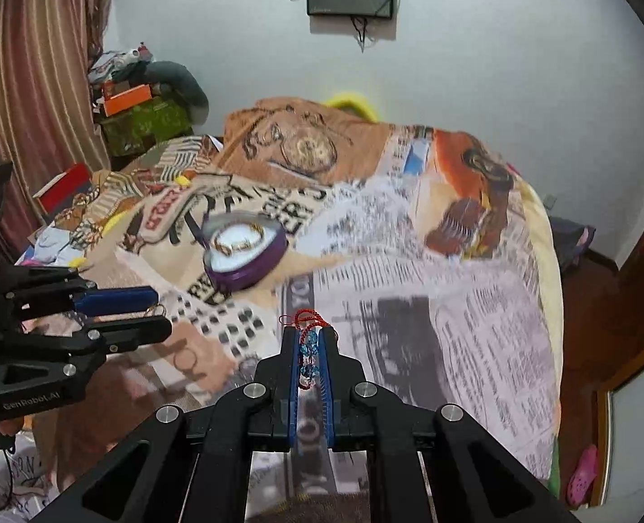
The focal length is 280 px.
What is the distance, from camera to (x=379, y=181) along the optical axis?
44.0cm

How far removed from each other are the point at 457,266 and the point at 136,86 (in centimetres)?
166.0

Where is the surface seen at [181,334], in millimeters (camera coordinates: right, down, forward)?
(-116, 61, 206)

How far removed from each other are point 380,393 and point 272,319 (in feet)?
0.513

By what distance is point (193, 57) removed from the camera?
1226 mm

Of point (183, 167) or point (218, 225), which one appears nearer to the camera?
point (218, 225)

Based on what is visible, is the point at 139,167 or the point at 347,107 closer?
the point at 139,167

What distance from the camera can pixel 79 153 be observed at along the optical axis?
1139mm

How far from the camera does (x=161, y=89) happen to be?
116.1cm

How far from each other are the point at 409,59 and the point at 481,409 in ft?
4.508

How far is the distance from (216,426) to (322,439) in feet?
0.398

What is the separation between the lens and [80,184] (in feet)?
2.760

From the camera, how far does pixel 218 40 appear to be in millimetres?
1134

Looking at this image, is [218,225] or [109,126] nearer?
[218,225]

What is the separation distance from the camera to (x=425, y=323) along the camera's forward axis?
241mm

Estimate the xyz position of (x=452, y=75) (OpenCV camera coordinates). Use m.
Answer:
(0.624, -0.868, 0.986)

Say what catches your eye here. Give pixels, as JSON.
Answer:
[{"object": "beaded bracelet", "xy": [308, 353]}]

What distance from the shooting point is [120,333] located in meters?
0.117
